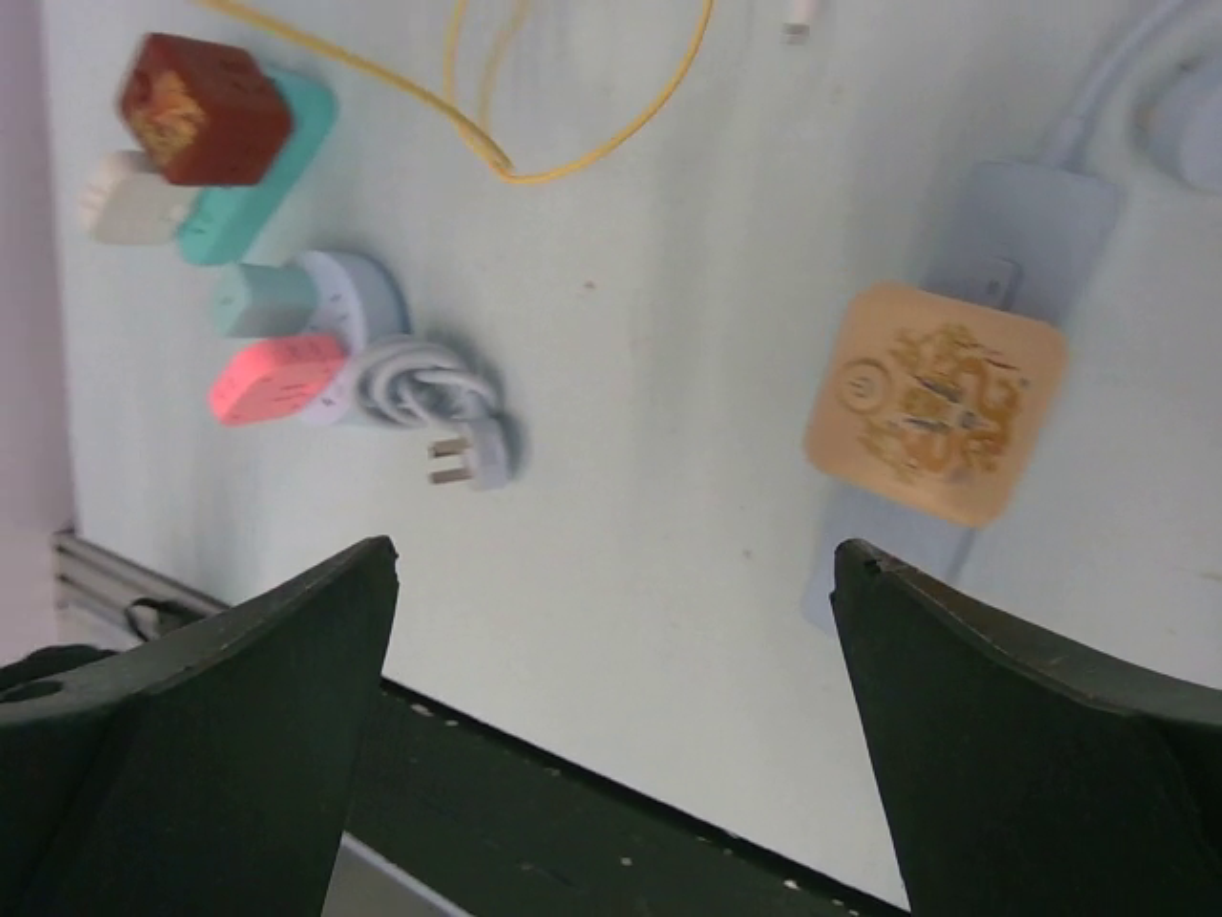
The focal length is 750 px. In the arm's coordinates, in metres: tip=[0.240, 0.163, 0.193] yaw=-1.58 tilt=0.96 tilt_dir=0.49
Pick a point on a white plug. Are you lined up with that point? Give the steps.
White plug: pixel (128, 205)
Going straight down, the gripper lands at: (848, 479)
Offset right in the picture ≈ -0.401 m
Offset up in the picture ≈ 0.143 m
Picture right, in the arm's axes = (cos(yaw), sin(yaw)) = (cos(-1.58), sin(-1.58)) = (-0.009, -1.000)
Picture up, in the arm's axes = (-sin(yaw), cos(yaw)) = (1.000, -0.009)
Move = offset right · picture right + offset up · picture up = -0.401 · (-0.009, -1.000) + 0.143 · (1.000, -0.009) = (0.147, 0.400) m
Target = tip + move = (0.240, 0.163) + (0.147, 0.400) = (0.387, 0.563) m
Distance to move = √(0.147² + 0.400²) = 0.426 m
Lined up (within 0.02 m)? 0.426 ≥ 0.02, so no
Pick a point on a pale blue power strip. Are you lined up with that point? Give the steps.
Pale blue power strip: pixel (218, 234)
Going straight down, the gripper lands at: (848, 479)
Offset right in the picture ≈ -0.396 m
Offset up in the picture ≈ 0.135 m
Picture right, in the arm's axes = (cos(yaw), sin(yaw)) = (cos(-1.58), sin(-1.58)) = (-0.009, -1.000)
Picture up, in the arm's axes = (-sin(yaw), cos(yaw)) = (1.000, -0.009)
Move = offset right · picture right + offset up · picture up = -0.396 · (-0.009, -1.000) + 0.135 · (1.000, -0.009) = (0.139, 0.395) m
Target = tip + move = (0.240, 0.163) + (0.139, 0.395) = (0.379, 0.558) m
Distance to move = √(0.139² + 0.395²) = 0.419 m
Lined up (within 0.02 m)? 0.419 ≥ 0.02, so no
